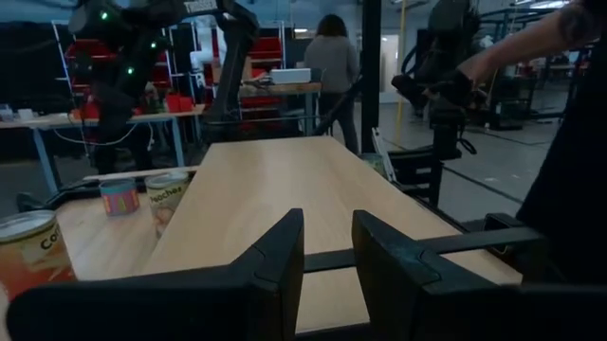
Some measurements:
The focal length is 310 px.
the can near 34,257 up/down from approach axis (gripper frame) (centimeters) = down 15.6
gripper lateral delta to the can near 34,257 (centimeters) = left 32.5
